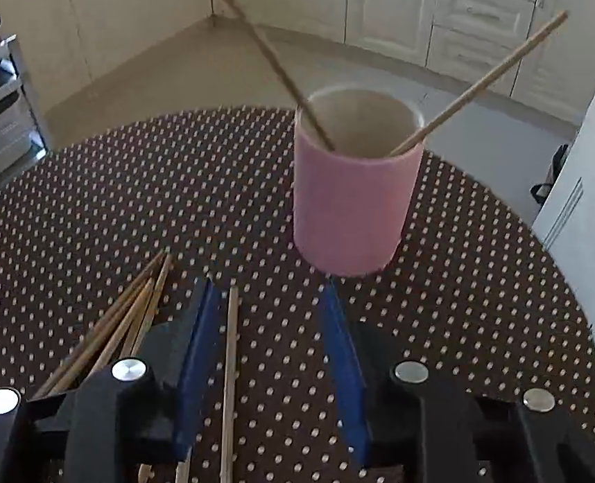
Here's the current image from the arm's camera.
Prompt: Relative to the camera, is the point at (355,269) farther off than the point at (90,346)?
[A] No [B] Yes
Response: B

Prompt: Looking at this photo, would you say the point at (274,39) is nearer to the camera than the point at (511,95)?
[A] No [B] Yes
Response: A

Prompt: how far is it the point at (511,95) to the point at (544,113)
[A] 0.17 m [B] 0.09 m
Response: A

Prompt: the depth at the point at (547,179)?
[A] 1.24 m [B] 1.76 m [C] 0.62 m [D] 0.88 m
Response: A

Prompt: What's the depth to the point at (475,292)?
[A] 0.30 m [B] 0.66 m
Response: A

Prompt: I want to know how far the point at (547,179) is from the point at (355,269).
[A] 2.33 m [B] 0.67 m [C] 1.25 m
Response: C

